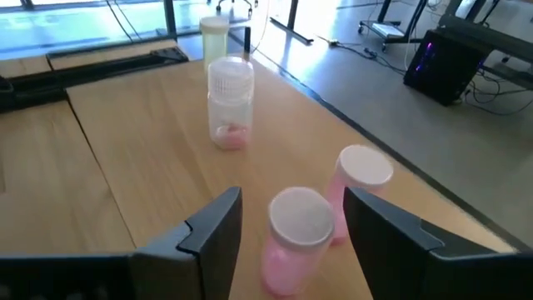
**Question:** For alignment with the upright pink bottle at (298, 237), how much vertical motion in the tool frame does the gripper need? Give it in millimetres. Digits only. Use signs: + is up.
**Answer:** -10

